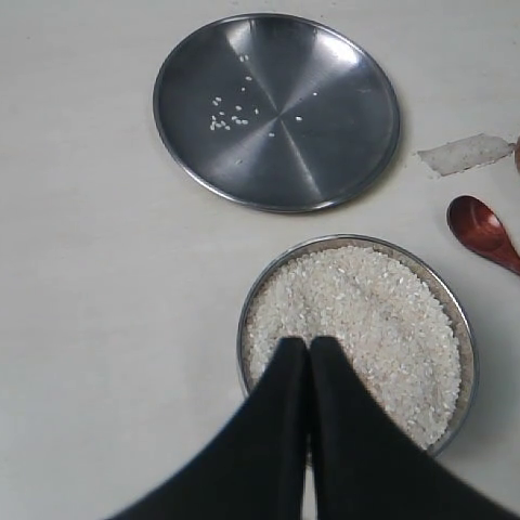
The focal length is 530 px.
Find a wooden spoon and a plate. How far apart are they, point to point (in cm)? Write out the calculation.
Wooden spoon: at (475, 224), depth: about 42.5 cm
Plate: at (277, 113), depth: about 44.8 cm
Gap in the image plane: about 18.4 cm
Depth gap = 44.8 - 42.5 = 2.3 cm
Straight-line distance = sqrt(gap in the image plane^2 + depth gap^2) = sqrt(18.4^2 + 2.3^2) = 18.5 cm
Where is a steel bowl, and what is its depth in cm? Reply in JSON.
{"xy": [444, 295], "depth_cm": 32.8}
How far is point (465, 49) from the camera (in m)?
0.532
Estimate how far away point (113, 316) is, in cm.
34.9
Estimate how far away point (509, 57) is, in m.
0.536
